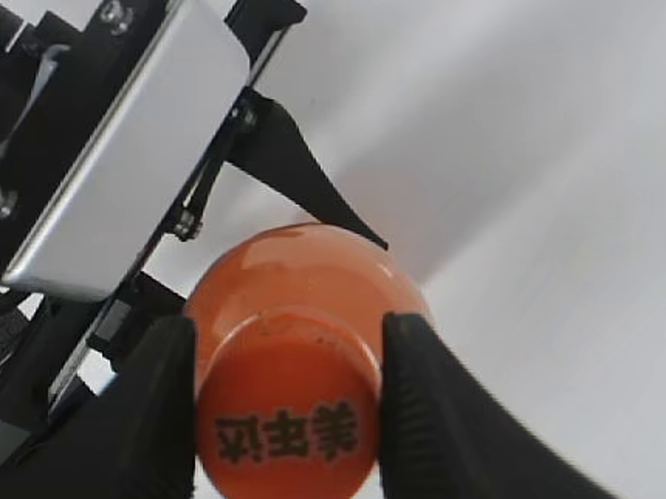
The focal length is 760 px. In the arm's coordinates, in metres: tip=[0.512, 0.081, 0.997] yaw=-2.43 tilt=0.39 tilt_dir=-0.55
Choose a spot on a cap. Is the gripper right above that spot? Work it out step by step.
Cap: pixel (288, 451)
Spot straight below the gripper: (292, 375)
Gap right in the image ≈ 0.000 m
Gap up in the image ≈ -0.009 m
Image right, in the arm's axes = (cos(yaw), sin(yaw)) = (cos(-2.43), sin(-2.43)) = (-0.757, -0.653)
Image up, in the arm's axes = (-sin(yaw), cos(yaw)) = (0.653, -0.757)
Move = gap right · image right + gap up · image up = 0.000 · (-0.757, -0.653) + (-0.009) · (0.653, -0.757) = (-0.006, 0.007) m
New position = tip + move = (0.512, 0.081) + (-0.006, 0.007) = (0.506, 0.088) m
Length of the move = √((-0.006)² + 0.007²) = 0.009 m
Lined up (within 0.02 m)? 0.009 < 0.02, so yes
